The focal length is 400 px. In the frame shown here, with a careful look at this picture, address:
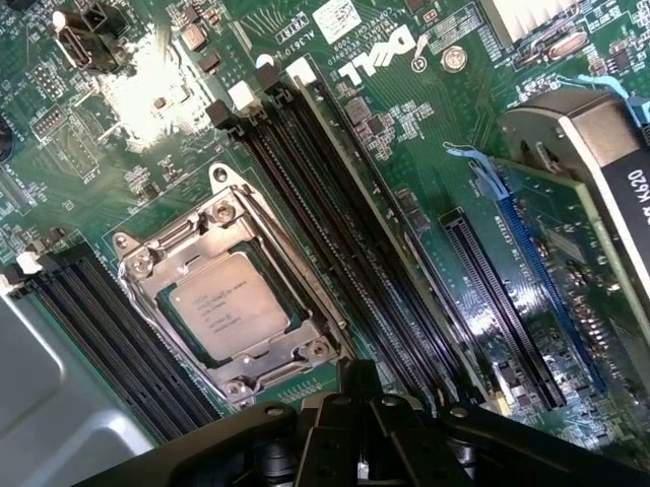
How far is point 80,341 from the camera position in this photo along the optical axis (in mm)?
188

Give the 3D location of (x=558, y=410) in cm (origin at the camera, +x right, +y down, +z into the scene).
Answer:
(10.0, 6.9, 16.9)

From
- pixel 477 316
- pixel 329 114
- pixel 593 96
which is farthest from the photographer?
pixel 477 316

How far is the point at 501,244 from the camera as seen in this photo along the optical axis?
0.151 meters

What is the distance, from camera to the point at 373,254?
154 mm

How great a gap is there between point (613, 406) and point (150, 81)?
0.227 metres

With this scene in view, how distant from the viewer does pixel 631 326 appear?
0.086 meters

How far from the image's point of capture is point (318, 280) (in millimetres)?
163

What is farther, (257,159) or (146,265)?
(146,265)

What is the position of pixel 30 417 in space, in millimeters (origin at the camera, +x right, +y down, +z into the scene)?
(-126, 73, 169)

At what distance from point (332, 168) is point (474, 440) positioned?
0.311 ft

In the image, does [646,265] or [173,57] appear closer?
[646,265]

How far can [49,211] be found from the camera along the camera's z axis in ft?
0.570

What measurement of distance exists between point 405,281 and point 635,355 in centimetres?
7.7

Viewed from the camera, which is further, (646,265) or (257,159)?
(257,159)

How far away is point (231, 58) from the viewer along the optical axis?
143mm

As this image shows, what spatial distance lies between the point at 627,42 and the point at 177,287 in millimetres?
182

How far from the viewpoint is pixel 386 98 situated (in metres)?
0.140

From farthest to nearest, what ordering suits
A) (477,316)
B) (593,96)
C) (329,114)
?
(477,316)
(329,114)
(593,96)

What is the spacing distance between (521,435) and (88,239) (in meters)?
0.178

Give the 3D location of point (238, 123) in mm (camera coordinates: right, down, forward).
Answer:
(-30, -43, 137)

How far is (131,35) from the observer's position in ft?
0.475

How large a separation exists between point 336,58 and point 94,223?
12.3 centimetres
